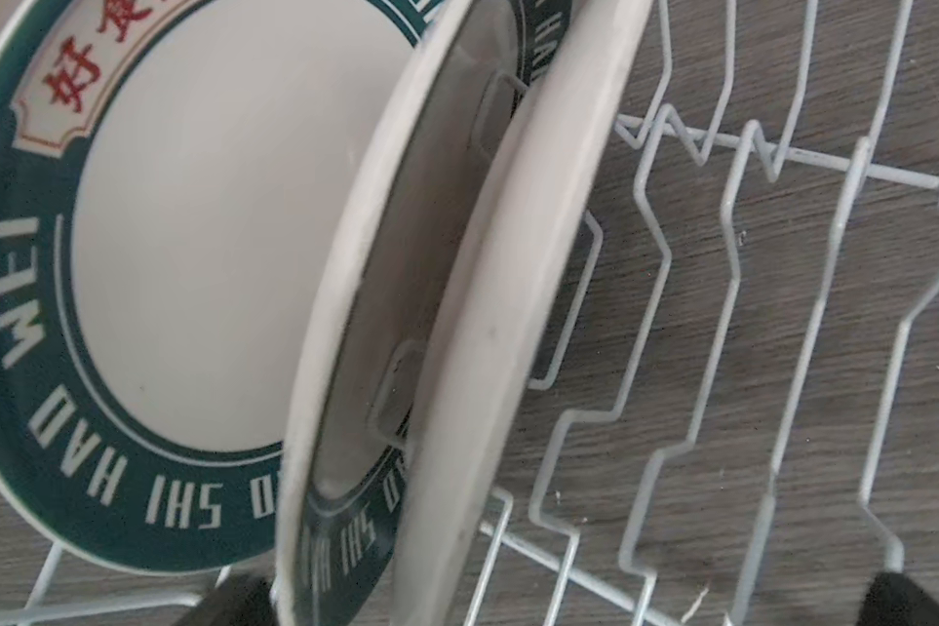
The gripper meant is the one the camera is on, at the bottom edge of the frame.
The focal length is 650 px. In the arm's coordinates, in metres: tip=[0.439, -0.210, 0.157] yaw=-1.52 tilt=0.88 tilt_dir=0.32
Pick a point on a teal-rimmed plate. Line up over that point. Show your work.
Teal-rimmed plate: at (178, 96)
Going straight down, the gripper lands at: (677, 560)
Error right in the image ≈ -0.094 m
Error up in the image ≈ 0.101 m
Image right, in the arm's axes = (cos(yaw), sin(yaw)) = (cos(-1.52), sin(-1.52)) = (0.051, -0.999)
Image up, in the arm's axes = (-sin(yaw), cos(yaw)) = (0.999, 0.051)
Move = error right × image right + error up × image up = -0.094 × (0.051, -0.999) + 0.101 × (0.999, 0.051) = (0.096, 0.099) m
New position = tip + move = (0.439, -0.210) + (0.096, 0.099) = (0.535, -0.111) m
Length of the move = √(0.096² + 0.099²) = 0.138 m
Lined up before moving (within 0.02 m)? 0.138 ≥ 0.02, so no
